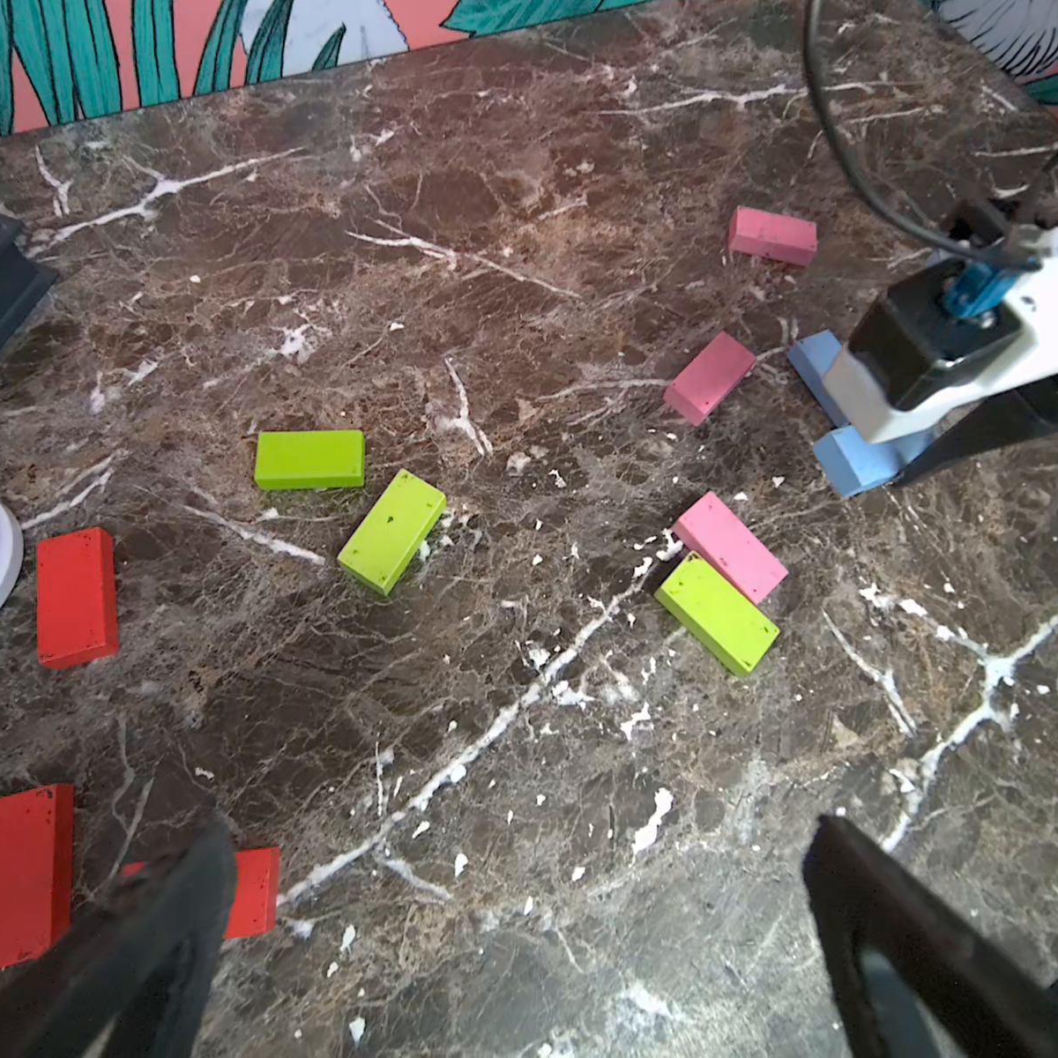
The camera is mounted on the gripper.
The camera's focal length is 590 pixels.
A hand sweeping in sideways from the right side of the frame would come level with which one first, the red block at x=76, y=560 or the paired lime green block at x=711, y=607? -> the paired lime green block
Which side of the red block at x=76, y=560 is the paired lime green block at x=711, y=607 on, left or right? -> right
